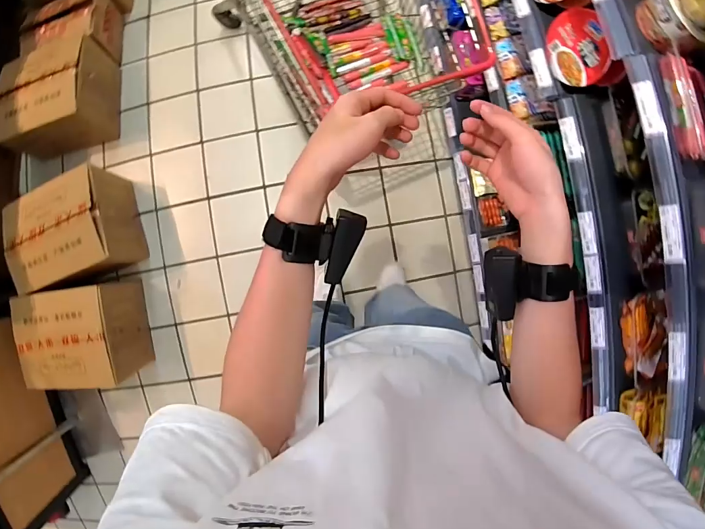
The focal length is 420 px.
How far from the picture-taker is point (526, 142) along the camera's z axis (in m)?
0.355

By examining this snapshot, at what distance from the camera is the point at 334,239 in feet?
1.291

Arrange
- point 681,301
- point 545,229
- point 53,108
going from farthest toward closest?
point 53,108, point 681,301, point 545,229

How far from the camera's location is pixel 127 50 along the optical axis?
52.50 inches

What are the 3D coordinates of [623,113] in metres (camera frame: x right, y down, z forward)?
(0.614, -0.350, 0.767)

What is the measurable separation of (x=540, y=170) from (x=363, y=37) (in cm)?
76.4

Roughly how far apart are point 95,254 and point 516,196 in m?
1.100

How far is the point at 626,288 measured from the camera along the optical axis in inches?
31.15

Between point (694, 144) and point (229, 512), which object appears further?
point (694, 144)

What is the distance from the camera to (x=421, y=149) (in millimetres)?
1441

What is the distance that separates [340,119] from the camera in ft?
1.210

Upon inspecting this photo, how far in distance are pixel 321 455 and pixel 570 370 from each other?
0.806 feet

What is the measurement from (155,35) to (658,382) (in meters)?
2.012

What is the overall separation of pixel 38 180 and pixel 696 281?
2.017 m

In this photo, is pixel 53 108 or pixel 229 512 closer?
pixel 229 512

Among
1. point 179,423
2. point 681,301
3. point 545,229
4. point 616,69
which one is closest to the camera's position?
point 179,423

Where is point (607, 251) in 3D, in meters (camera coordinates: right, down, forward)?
(0.549, -0.027, 0.783)

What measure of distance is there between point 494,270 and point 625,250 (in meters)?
0.630

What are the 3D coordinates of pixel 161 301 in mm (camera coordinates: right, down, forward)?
(-683, 133, 1379)

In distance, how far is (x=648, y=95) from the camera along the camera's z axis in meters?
0.537

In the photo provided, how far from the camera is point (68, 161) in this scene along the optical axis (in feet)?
4.339

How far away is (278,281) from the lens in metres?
0.367

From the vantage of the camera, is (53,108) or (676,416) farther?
(53,108)
